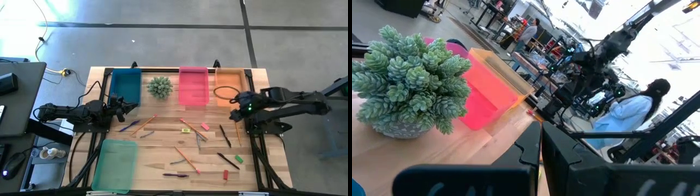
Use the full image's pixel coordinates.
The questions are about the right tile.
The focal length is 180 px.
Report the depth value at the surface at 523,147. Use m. 0.071
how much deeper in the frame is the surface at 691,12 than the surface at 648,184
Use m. 2.942
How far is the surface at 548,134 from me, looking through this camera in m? 0.086
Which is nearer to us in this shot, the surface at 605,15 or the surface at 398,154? surface at 398,154
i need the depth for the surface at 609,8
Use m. 4.114
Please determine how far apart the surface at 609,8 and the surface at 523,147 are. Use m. 4.975
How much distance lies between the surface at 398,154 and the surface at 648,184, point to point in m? 0.287
